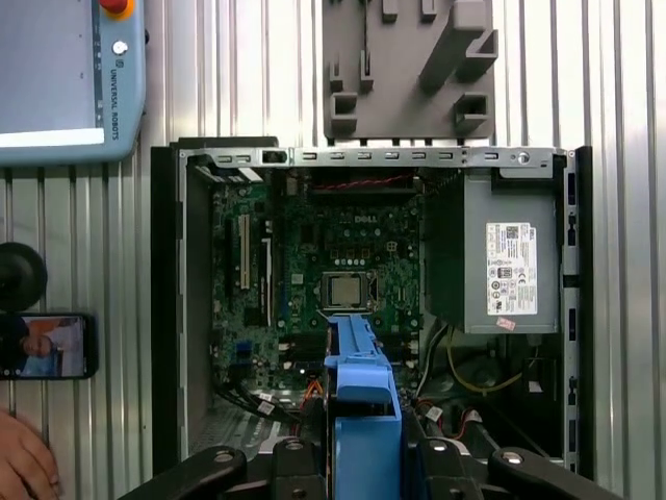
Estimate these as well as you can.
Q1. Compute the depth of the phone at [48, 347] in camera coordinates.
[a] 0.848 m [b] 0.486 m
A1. b

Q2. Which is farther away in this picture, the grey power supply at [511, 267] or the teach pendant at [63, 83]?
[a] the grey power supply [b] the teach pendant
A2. b

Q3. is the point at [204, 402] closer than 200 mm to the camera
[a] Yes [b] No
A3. b

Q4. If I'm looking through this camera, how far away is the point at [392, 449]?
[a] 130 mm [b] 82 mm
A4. a

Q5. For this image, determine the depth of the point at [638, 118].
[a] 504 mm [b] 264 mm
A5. a

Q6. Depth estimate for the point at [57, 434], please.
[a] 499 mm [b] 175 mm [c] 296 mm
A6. a

